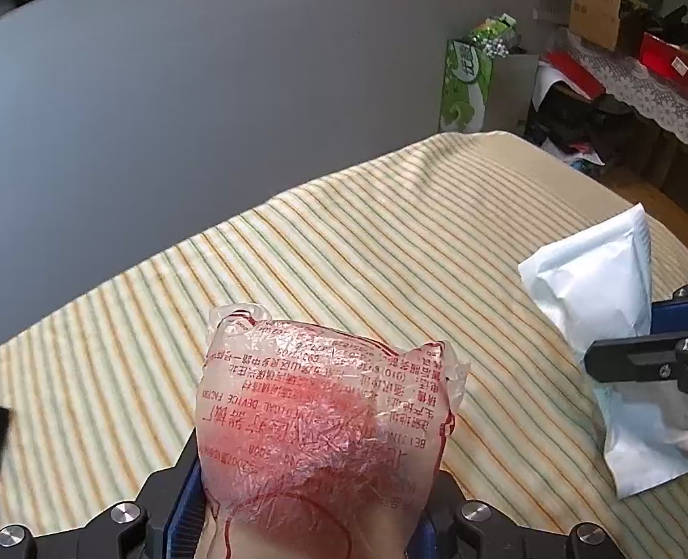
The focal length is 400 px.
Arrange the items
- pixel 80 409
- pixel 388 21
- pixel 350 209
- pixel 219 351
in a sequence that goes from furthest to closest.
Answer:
pixel 388 21 → pixel 350 209 → pixel 80 409 → pixel 219 351

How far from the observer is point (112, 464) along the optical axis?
0.464 ft

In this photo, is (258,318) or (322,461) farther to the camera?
(258,318)

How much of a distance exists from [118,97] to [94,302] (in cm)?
35.9

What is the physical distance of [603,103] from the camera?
742 mm

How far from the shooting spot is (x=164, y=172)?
1.735 feet

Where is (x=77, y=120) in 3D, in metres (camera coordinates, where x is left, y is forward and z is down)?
(0.326, 0.402, -0.216)

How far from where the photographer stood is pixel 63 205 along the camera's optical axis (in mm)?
447

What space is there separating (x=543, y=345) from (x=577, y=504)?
0.085 meters

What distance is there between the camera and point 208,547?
80mm

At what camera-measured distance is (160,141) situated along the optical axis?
1.638ft

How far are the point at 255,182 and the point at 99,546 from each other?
63.6 cm

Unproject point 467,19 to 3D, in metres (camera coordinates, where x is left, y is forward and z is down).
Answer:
(-0.274, 0.701, -0.559)

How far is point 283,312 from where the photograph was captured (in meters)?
0.204

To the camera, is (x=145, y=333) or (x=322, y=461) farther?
(x=145, y=333)

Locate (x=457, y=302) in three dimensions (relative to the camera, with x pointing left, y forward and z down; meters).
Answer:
(-0.061, 0.211, 0.011)

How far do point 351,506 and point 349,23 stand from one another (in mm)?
680

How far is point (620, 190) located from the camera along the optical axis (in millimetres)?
785

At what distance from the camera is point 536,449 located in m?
0.152

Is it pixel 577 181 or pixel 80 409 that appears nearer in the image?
pixel 80 409

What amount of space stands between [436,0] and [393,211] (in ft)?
2.082

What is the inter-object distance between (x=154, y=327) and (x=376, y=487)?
15.8 cm

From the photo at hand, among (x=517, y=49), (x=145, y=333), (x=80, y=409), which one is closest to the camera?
(x=80, y=409)
